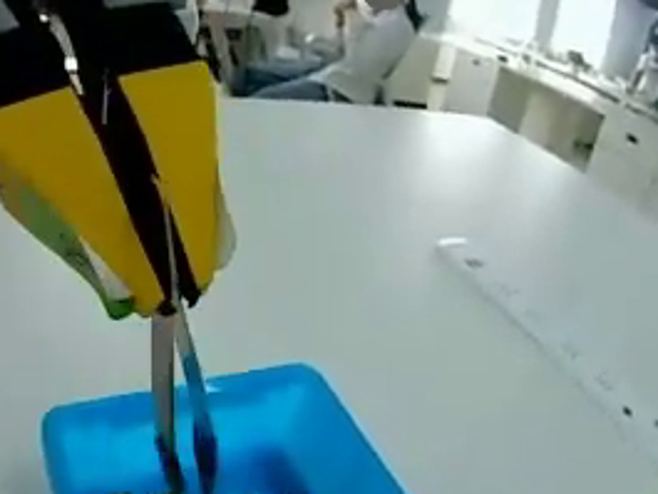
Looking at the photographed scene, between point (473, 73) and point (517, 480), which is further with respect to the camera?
point (473, 73)

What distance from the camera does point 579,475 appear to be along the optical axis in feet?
0.92

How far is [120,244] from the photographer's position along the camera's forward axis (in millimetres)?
85

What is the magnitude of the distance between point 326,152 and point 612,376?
0.42 meters

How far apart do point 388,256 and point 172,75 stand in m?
0.37

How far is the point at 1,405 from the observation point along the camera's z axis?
8.64 inches

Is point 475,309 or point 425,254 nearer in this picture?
point 475,309

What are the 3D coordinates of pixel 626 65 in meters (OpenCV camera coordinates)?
(3.539, -2.040, 5.115)

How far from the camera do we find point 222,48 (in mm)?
2234

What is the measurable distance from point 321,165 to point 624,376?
15.71 inches

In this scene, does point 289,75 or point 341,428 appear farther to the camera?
point 289,75

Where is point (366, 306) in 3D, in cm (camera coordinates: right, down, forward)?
(2.8, 4.3, 38.2)

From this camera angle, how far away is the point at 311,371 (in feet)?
0.76

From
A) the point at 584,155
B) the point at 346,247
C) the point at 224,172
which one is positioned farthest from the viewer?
the point at 584,155

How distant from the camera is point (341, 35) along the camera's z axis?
2127 mm

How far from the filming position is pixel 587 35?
5.12 m

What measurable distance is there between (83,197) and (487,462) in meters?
0.27

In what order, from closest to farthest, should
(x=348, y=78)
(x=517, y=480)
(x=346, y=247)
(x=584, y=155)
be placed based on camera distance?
(x=517, y=480)
(x=346, y=247)
(x=348, y=78)
(x=584, y=155)

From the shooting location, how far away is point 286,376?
9.03 inches

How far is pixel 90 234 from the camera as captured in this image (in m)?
0.08

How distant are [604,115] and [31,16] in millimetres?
2876

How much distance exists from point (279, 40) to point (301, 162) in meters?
2.17

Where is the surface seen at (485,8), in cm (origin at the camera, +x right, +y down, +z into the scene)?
(162.0, -228.2, 461.6)
